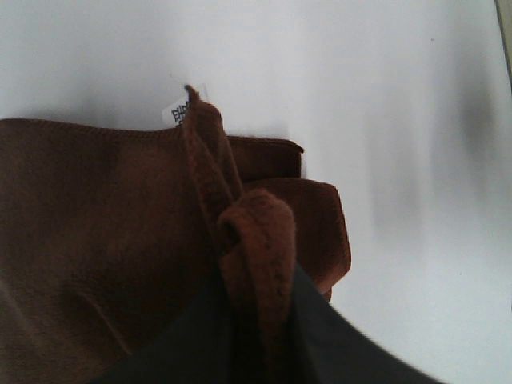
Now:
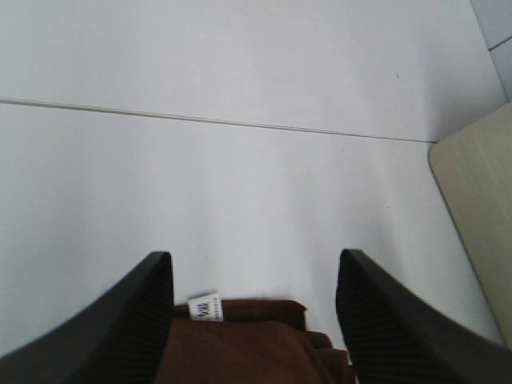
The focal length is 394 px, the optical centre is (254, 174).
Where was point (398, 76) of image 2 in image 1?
out of view
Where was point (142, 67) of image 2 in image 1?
out of view
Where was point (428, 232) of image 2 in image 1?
[476, 85]
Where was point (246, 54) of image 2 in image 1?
out of view
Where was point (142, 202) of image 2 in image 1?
out of view
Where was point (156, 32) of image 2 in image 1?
out of view
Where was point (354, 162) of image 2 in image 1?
out of view
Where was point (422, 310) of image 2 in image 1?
on the gripper
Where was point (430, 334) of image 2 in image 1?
on the gripper
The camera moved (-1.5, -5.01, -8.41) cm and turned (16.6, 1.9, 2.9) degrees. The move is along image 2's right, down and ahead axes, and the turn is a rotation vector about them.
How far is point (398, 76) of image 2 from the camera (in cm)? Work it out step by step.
In image 1: out of view, so can't triangulate
Depth ≈ 54.1 cm
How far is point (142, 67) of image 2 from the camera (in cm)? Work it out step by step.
In image 1: out of view, so can't triangulate
Depth ≈ 35.3 cm
